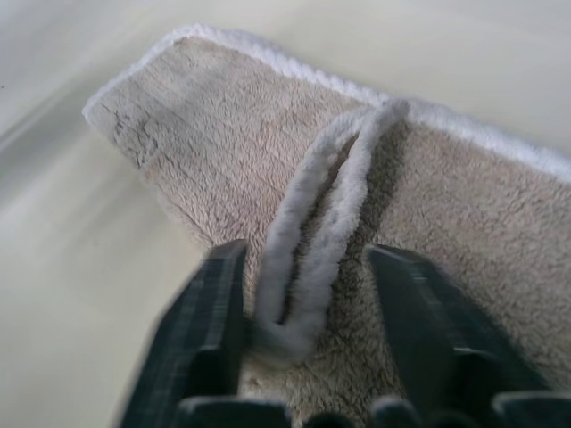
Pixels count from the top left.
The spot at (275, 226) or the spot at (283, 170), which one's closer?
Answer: The spot at (275, 226), by the look of it.
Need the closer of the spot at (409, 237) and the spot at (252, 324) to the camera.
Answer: The nearer one is the spot at (252, 324).
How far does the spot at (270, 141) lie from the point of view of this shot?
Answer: Approximately 6.2 in.
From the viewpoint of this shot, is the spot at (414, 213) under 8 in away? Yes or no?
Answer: Yes.
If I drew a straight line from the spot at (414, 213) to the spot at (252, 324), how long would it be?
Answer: Roughly 2.7 in.
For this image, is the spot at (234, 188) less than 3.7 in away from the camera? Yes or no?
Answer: No.
